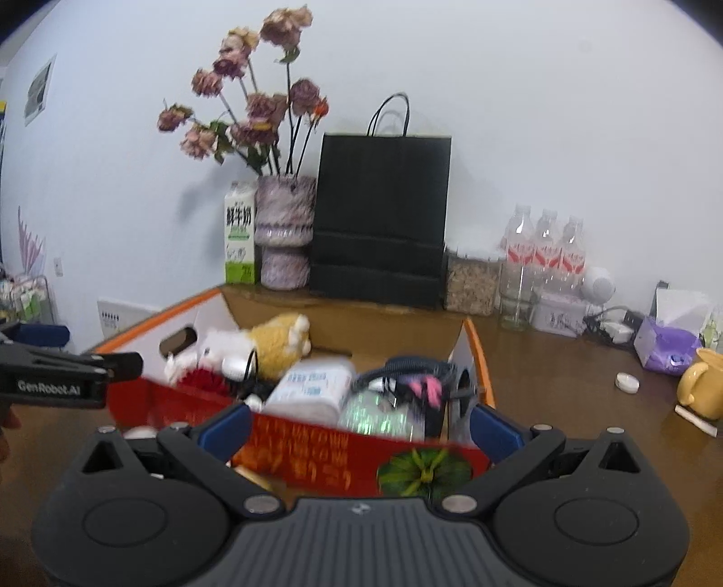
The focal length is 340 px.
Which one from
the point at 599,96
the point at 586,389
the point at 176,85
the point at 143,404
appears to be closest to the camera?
the point at 143,404

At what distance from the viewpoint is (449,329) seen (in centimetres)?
39.0

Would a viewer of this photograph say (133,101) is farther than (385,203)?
Yes

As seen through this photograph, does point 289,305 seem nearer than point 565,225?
Yes

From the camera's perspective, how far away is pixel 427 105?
0.59m

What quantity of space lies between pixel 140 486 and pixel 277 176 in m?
0.65

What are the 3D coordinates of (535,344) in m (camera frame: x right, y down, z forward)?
(0.287, 0.029, 0.505)

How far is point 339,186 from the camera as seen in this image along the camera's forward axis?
60.0 cm

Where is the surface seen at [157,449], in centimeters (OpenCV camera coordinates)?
(-5.5, 3.3, 7.4)

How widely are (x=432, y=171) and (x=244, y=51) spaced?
423 millimetres

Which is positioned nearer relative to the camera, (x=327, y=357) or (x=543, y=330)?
(x=327, y=357)

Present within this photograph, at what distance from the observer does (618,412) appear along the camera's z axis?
0.32 meters

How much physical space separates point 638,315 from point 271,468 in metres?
0.78

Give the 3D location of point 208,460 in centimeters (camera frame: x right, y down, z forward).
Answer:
(-3.6, 3.1, 6.9)

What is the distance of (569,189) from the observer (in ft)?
1.89

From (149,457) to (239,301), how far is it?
15.10 inches

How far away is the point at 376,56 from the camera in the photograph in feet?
1.88

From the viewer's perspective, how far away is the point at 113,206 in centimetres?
88.5

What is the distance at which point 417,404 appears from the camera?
0.21 m

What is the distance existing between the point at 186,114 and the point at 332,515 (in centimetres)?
78.4

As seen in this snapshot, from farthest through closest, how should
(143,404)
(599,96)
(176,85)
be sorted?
(176,85) > (599,96) > (143,404)

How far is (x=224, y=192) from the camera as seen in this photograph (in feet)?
2.54

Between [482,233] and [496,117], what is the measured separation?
263 millimetres
